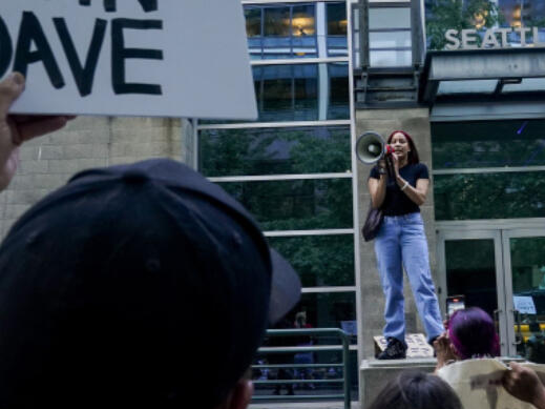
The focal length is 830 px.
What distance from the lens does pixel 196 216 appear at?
1.02 m

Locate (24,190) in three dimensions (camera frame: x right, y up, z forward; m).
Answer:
(-3.78, 0.22, 13.19)

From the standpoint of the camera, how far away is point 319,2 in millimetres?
14257

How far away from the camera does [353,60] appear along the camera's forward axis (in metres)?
13.7

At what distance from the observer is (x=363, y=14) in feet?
40.4

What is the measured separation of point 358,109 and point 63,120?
37.2ft

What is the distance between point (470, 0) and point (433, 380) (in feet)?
39.2

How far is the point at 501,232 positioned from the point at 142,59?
11695 millimetres

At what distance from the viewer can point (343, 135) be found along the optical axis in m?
13.6

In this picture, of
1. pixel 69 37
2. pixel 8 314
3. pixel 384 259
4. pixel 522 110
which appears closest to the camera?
pixel 8 314

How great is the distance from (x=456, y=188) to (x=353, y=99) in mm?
2218

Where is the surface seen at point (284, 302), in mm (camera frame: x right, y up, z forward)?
(20, -152, 1301)

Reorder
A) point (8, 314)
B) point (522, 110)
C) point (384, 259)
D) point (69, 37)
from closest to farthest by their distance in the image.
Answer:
1. point (8, 314)
2. point (69, 37)
3. point (384, 259)
4. point (522, 110)

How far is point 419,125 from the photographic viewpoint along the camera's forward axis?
1276 cm

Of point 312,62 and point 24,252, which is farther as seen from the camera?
point 312,62

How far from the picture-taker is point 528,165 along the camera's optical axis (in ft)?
42.7

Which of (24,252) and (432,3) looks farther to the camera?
(432,3)

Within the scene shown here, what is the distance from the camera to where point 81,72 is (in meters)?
1.72

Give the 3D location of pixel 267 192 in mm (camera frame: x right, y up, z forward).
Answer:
(-69, 198, 13741)

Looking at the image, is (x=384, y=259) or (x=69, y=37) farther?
(x=384, y=259)

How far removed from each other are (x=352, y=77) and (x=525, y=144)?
306 centimetres

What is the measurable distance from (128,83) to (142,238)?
870 mm

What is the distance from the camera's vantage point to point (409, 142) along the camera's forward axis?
7.66 m
